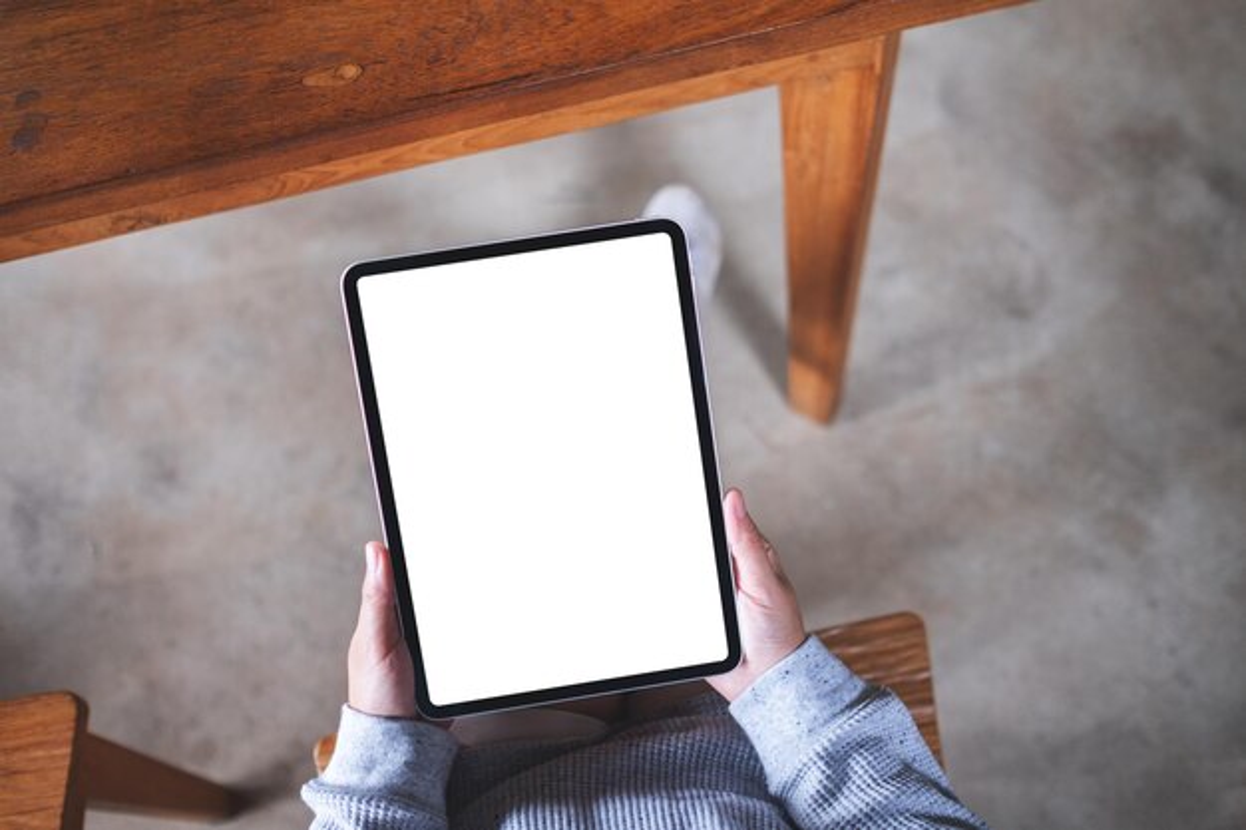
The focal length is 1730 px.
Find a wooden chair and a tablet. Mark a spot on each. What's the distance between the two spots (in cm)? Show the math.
Wooden chair: at (862, 655), depth ≈ 113.6 cm
Tablet: at (546, 466), depth ≈ 104.7 cm
Difference in the image plane ≈ 24.0 cm
Depth difference = 113.6 − 104.7 = 8.9 cm
Distance = √(difference in the image plane² + depth difference²) = √(24.0² + 8.9²) = 25.6 cm
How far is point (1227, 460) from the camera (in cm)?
153.8
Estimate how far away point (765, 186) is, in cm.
161.0
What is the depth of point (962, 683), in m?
1.501
